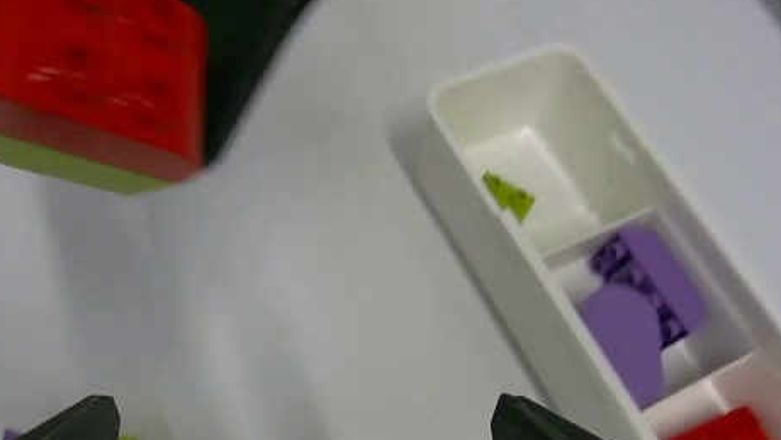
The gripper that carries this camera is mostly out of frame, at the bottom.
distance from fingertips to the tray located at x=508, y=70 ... 28 centimeters
